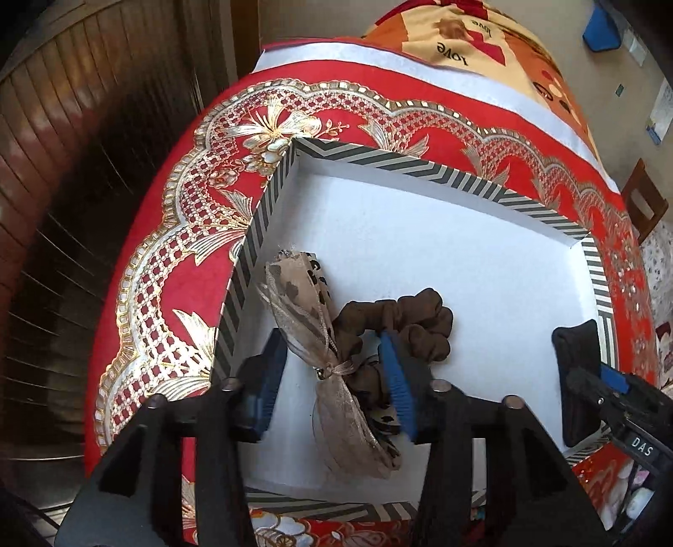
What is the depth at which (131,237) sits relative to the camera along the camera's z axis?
0.543 feet

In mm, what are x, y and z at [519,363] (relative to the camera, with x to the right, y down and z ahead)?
(140, 66, 151)

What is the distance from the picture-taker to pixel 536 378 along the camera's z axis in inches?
5.76

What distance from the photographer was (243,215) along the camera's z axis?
18.3 centimetres

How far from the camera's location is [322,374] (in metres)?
0.12

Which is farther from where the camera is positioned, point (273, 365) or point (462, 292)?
point (462, 292)

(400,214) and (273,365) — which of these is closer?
(273,365)

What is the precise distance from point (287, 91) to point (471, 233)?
9.06 inches

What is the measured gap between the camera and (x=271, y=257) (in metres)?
0.16

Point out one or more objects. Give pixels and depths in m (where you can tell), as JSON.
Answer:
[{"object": "brown scrunchie", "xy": [420, 324], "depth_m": 0.139}, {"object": "wooden chair", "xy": [643, 202]}, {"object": "beige leopard-print bow", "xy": [316, 332], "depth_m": 0.117}]

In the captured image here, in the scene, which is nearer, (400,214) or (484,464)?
(484,464)

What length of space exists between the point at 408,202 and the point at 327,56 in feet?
0.70

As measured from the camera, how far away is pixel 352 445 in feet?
0.32

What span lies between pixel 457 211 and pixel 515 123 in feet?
0.63

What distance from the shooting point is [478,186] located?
183 mm

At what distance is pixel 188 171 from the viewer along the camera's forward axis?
0.20 m

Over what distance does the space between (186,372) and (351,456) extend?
0.351 feet

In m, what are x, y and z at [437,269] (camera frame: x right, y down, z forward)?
(0.075, -0.005, 0.176)
